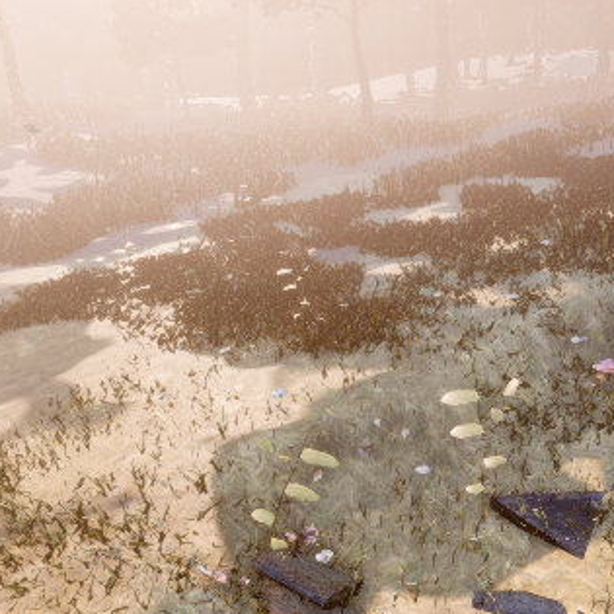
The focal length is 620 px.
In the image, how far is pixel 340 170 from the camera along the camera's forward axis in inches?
1530

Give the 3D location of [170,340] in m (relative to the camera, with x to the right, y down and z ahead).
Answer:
(-2.88, 0.79, 13.81)

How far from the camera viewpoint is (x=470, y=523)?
25.4 ft

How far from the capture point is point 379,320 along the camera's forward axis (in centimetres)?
1198

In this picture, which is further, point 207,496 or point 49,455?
point 49,455

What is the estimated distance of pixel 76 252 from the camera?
25404 mm

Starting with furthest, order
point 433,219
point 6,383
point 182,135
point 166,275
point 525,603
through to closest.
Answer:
point 182,135
point 433,219
point 166,275
point 6,383
point 525,603

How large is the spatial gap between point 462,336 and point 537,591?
4785 mm

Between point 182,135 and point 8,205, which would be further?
point 182,135

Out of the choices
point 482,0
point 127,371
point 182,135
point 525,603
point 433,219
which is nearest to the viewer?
point 525,603

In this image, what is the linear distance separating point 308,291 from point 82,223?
18.6 m

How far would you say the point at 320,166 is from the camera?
132 feet

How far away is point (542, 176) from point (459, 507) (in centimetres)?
2102

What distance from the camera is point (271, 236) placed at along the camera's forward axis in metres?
22.2

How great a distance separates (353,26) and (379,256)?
3801cm

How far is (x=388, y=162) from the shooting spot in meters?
39.7

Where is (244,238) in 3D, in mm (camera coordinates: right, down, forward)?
(-2135, -2327, 23355)

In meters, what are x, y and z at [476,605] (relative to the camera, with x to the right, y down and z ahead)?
(1.88, 3.30, 6.39)

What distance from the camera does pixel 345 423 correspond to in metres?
9.15

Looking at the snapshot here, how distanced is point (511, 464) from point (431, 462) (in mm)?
1196

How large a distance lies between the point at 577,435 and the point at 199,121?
53.5m

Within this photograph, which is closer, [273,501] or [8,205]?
[273,501]

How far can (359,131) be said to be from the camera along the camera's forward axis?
1865 inches
